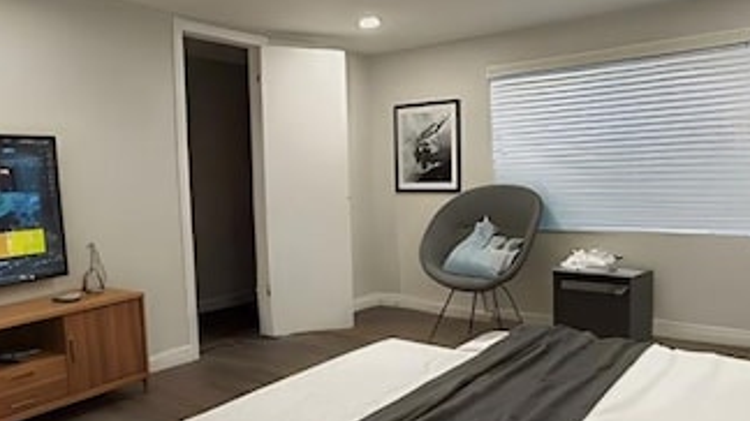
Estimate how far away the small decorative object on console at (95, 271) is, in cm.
359.0
